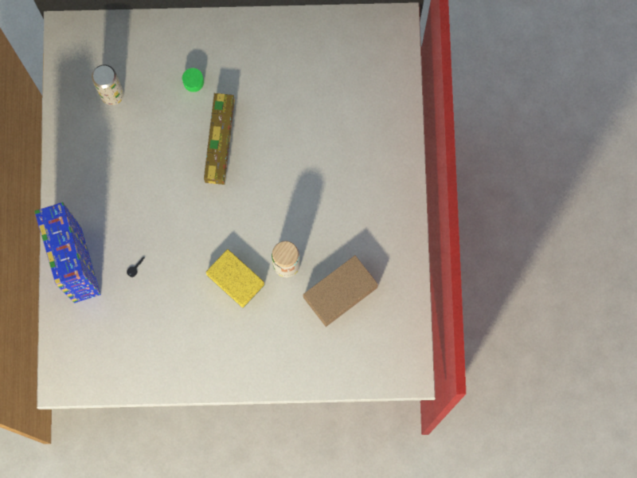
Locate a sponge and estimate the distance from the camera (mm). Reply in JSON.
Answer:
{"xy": [235, 278], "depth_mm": 3127}

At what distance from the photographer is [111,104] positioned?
10.619 feet

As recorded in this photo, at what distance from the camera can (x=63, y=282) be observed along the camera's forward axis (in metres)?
2.931

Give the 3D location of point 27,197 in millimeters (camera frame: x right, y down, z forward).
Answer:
(-751, -108, 3720)

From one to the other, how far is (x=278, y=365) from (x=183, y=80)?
671 millimetres

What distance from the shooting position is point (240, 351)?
123.13 inches

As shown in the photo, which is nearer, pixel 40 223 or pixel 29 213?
pixel 40 223

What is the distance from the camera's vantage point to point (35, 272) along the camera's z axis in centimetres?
380.2

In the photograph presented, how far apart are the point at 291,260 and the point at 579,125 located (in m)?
1.426

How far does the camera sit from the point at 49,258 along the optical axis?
293.6cm

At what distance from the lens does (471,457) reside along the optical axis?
3.958 metres

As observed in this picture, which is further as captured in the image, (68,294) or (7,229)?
(7,229)

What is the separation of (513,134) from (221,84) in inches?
46.88

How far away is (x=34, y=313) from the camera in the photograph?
3.778 m

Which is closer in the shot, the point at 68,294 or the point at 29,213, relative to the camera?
the point at 68,294

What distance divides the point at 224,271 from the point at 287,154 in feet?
1.002

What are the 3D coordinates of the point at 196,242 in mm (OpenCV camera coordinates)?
(-270, 8, 3179)

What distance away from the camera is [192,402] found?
3.105 metres
